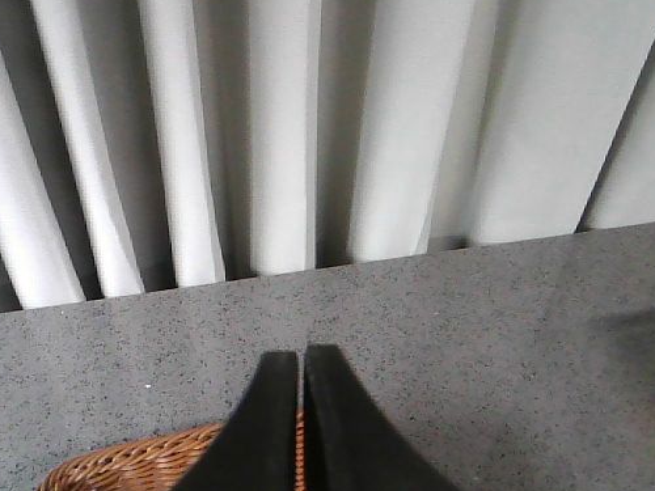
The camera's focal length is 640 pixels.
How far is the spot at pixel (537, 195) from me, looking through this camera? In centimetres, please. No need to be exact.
68

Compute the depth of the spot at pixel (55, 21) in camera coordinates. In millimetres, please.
444

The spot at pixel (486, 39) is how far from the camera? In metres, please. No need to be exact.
0.56

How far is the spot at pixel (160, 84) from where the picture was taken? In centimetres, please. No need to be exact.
50

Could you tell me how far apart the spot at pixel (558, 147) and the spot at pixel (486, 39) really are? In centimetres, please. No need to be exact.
14

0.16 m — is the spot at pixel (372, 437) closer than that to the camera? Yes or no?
yes

